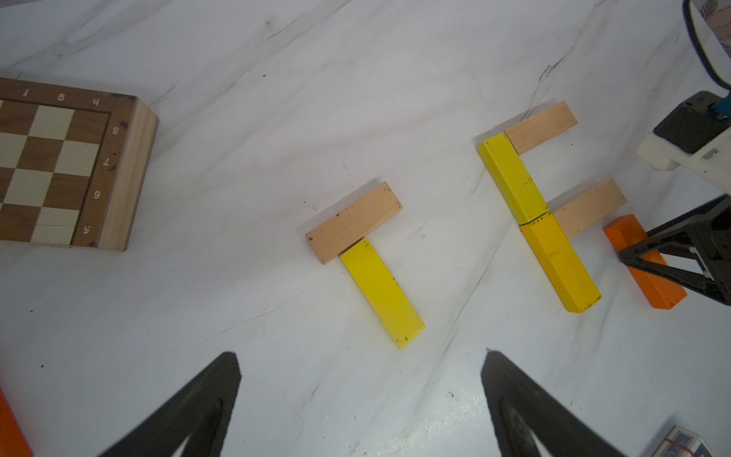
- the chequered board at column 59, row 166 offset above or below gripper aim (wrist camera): 3.6 centimetres up
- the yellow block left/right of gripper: right
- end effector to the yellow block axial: 11.0 centimetres
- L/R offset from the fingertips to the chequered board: 23.2 centimetres left
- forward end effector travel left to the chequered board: 13.1 centimetres
